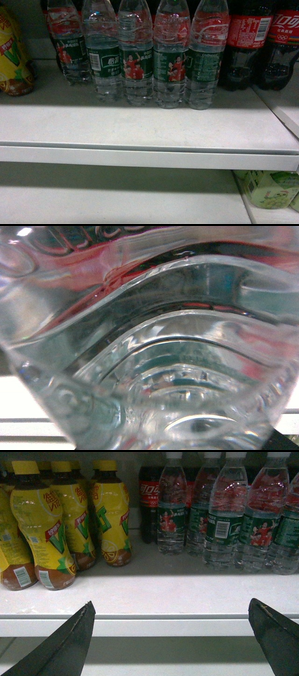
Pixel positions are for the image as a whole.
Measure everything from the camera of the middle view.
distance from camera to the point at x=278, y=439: 0.066 metres
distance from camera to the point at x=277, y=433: 0.068 metres
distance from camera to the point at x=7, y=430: 0.323 metres
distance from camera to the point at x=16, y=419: 0.328 metres
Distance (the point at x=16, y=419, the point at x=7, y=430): 0.020 metres
